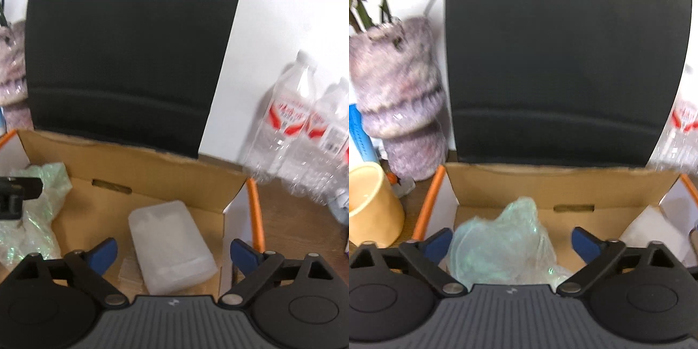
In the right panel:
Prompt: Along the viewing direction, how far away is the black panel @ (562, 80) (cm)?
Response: Approx. 17.7 centimetres.

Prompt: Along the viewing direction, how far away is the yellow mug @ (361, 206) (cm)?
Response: Approx. 15.7 centimetres.

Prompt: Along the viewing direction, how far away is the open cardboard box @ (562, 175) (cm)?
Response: Approx. 22.5 centimetres.

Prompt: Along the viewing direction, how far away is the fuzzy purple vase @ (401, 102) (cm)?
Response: Approx. 19.8 centimetres.

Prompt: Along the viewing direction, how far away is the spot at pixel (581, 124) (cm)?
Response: Approx. 20.7 centimetres.

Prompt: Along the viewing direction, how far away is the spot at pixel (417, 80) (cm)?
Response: Approx. 19.8 centimetres.

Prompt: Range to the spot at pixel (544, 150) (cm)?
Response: Approx. 22.9 centimetres.

